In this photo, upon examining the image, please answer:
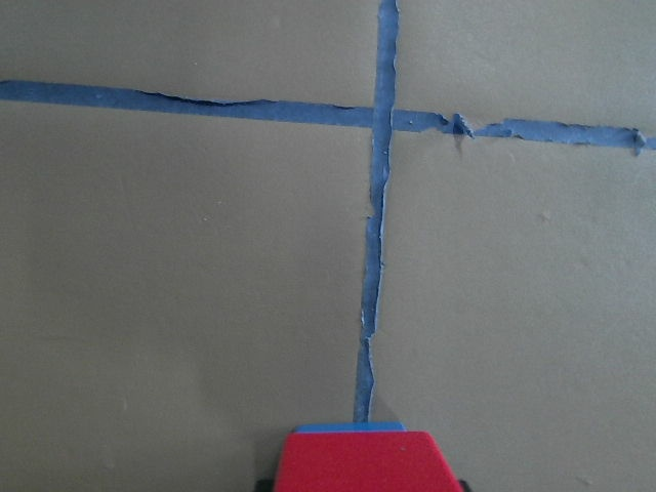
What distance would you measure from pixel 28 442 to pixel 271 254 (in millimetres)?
140

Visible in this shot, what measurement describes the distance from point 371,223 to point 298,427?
0.10 meters

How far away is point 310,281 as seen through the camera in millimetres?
224

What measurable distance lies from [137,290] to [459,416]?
0.16 meters

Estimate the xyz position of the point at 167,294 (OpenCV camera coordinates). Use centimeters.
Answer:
(-7.5, 2.1, 22.1)

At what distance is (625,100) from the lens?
23.3cm

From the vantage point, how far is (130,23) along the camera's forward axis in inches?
8.91

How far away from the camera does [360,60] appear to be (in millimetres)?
229

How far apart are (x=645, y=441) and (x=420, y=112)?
19.0cm

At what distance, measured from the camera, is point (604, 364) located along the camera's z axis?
22.7 cm

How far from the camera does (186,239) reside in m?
0.22

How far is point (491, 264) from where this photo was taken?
0.745 ft

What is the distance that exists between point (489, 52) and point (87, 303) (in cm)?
22.5

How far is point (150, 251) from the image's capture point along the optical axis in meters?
0.22

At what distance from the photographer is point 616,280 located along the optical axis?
229 millimetres

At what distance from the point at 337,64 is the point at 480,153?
81mm

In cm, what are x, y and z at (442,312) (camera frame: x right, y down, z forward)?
(5.4, 3.0, 22.5)

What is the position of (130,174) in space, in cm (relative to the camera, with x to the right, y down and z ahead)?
(-9.3, -3.5, 22.3)
